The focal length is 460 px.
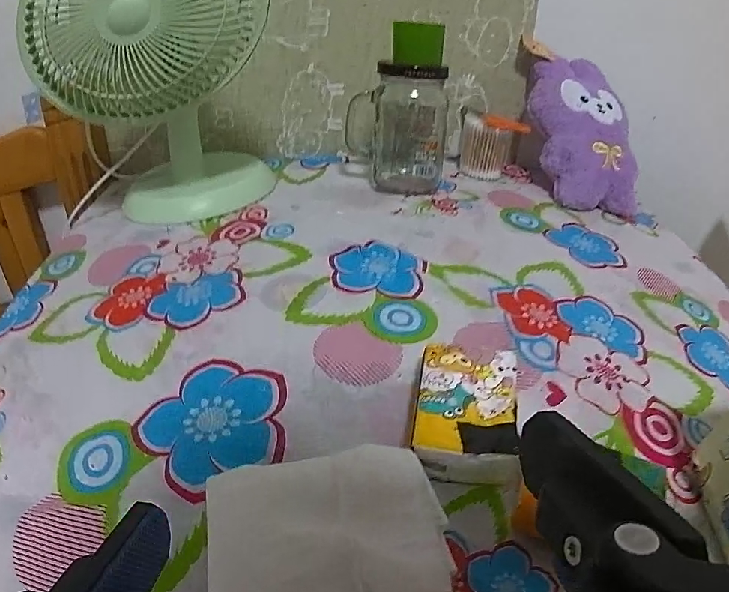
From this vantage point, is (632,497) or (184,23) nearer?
(632,497)

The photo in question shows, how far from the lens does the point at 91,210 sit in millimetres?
468

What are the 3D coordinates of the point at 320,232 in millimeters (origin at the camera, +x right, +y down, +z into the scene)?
(-38, -56, 404)

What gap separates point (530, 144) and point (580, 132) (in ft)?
0.342

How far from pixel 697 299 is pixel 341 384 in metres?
0.355

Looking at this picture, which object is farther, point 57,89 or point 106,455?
point 57,89

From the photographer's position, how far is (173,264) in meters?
0.360

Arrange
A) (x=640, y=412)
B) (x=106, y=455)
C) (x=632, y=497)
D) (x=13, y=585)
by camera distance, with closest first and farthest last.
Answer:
1. (x=632, y=497)
2. (x=13, y=585)
3. (x=106, y=455)
4. (x=640, y=412)

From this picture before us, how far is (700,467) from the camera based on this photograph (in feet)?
0.613

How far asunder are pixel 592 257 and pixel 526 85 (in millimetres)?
293

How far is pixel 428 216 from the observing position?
1.453ft

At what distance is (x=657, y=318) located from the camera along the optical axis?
0.326 meters

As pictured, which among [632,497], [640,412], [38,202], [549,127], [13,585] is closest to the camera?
[632,497]

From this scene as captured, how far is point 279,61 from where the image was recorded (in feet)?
1.697

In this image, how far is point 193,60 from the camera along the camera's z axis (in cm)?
32.0

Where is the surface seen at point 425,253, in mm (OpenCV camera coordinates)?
(50, -36, 381)

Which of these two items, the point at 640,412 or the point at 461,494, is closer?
the point at 461,494

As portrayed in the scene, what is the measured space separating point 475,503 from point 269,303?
19.2 centimetres

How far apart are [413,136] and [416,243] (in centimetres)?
12.8

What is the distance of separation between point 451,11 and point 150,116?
38.2 cm

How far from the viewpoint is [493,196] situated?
50.0cm

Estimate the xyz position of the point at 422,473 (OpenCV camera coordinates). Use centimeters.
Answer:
(2.3, 6.9, 17.0)

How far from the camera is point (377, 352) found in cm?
27.5
